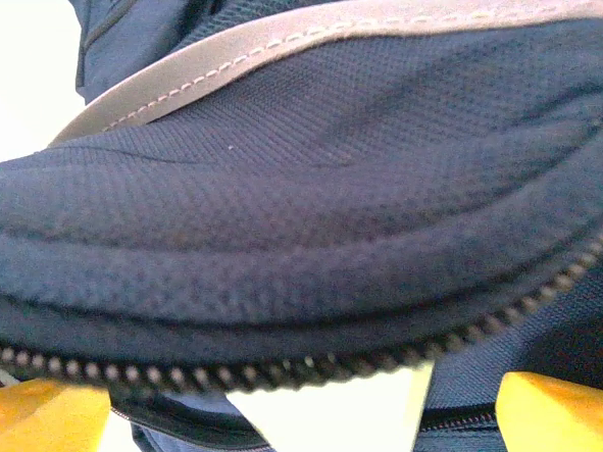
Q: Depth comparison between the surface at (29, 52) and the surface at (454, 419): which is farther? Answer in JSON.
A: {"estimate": "surface at (29, 52)"}
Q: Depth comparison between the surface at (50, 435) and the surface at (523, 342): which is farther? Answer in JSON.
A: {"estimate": "surface at (523, 342)"}
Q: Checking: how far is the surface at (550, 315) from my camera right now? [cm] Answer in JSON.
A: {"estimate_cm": 9.1}
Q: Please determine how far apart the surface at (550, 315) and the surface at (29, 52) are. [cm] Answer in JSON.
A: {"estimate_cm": 62.7}
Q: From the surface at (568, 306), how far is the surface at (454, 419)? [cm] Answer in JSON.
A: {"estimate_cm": 4.2}
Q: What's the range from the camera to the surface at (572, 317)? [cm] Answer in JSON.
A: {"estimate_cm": 8.9}
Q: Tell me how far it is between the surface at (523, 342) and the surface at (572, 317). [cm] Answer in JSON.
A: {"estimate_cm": 1.2}
